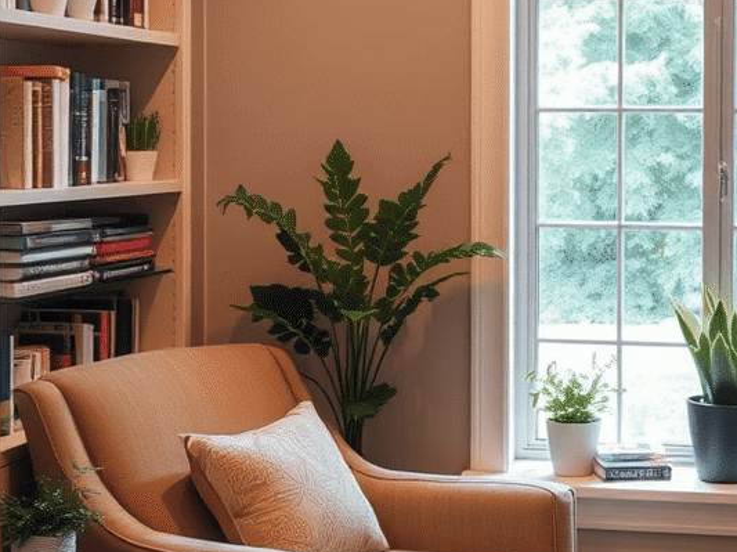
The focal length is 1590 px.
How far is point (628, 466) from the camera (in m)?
3.943
